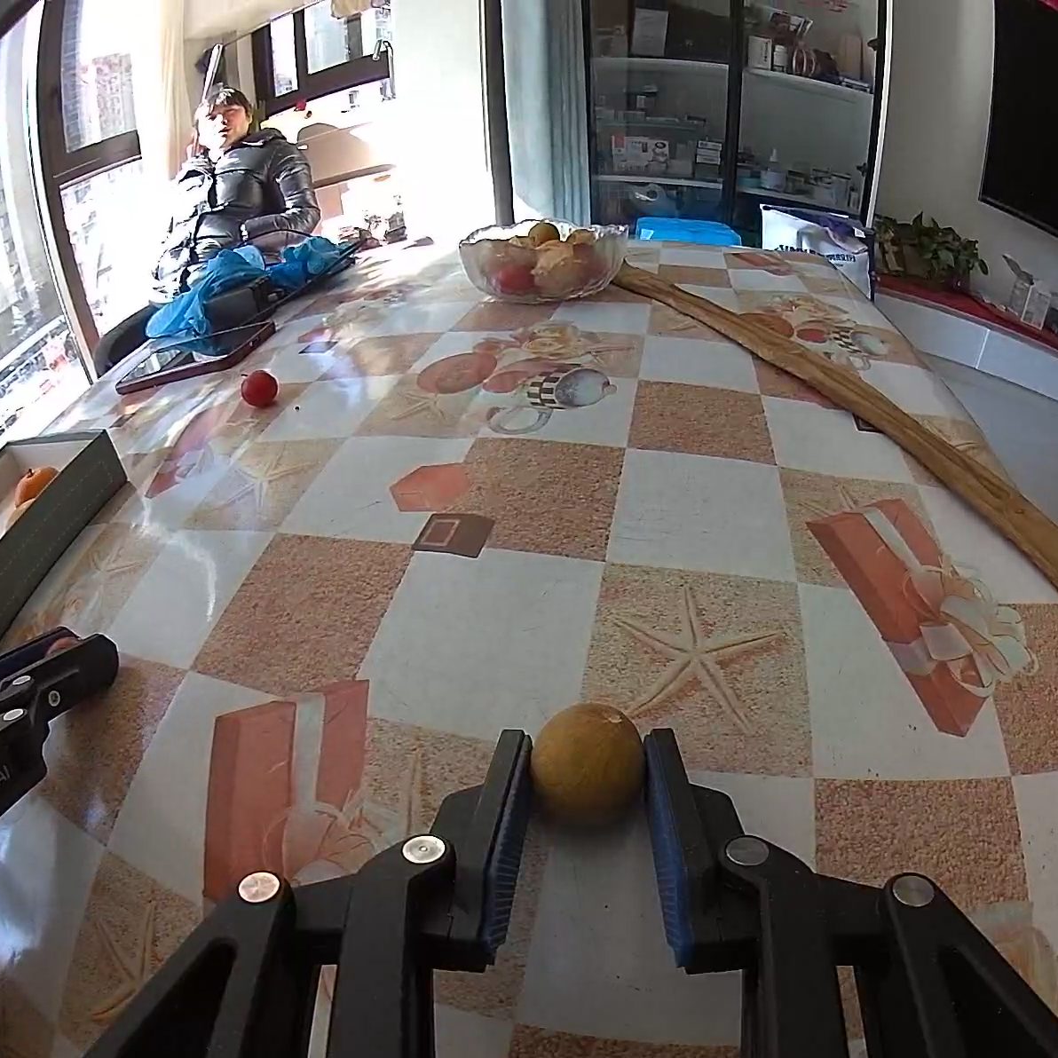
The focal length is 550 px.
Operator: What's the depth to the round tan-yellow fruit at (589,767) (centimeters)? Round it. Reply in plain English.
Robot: In this image, the depth of the round tan-yellow fruit at (589,767) is roughly 10 centimeters.
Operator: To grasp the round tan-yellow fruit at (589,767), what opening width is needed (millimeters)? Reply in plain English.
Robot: The physical width of the round tan-yellow fruit at (589,767) comes out to 23 millimeters.
